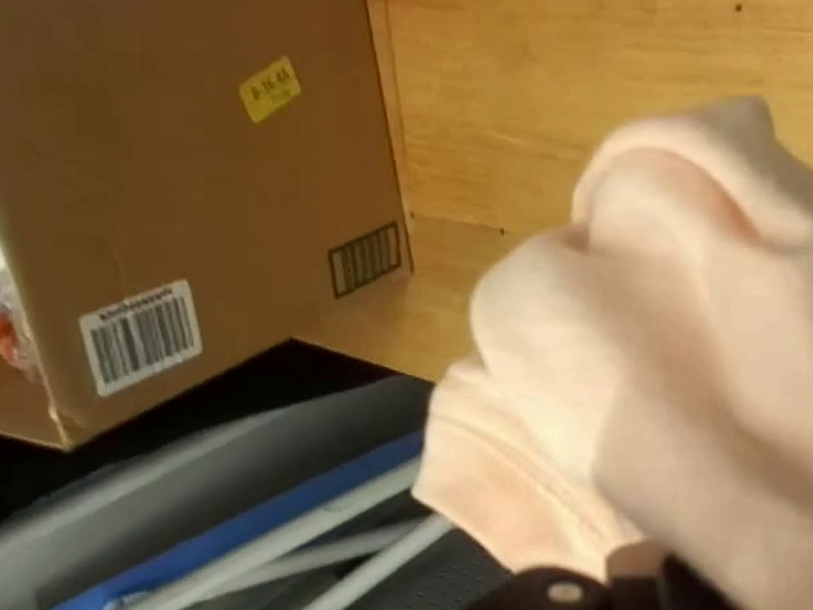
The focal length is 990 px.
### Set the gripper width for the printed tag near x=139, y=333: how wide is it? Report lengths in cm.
5 cm

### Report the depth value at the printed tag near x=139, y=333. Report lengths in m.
0.61 m

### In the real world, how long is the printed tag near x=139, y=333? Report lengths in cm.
7 cm

